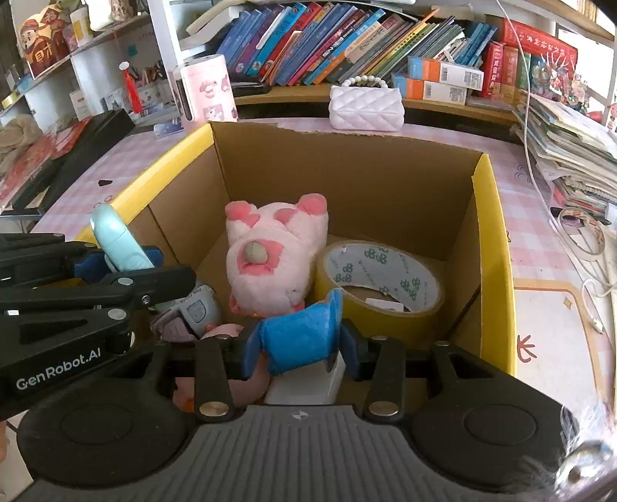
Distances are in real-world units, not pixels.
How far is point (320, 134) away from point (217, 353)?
7.12 inches

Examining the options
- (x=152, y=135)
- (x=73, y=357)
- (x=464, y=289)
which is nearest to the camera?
(x=73, y=357)

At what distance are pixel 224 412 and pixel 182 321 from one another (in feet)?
0.533

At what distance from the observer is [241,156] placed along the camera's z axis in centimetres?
24.9

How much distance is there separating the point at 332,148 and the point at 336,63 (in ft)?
1.389

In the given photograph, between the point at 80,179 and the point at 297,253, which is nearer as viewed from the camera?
the point at 297,253

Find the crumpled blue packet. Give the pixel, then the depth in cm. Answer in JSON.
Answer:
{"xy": [299, 330], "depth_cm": 12.6}

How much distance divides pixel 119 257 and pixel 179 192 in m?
0.128

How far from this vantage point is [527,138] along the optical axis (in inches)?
12.44

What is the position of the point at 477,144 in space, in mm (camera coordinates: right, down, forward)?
(316, -198, 408)

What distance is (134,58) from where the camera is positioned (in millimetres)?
703

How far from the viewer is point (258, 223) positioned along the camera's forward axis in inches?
8.04

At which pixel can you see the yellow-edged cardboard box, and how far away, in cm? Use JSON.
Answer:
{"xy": [498, 247], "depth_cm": 11.5}

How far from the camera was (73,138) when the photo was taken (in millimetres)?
555

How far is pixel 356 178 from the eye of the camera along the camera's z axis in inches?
8.81

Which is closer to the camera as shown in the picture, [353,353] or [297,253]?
[353,353]

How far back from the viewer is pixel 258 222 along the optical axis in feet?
0.674

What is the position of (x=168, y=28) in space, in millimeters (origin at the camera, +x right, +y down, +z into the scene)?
(-260, -456, 395)

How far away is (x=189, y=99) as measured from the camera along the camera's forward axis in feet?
1.065
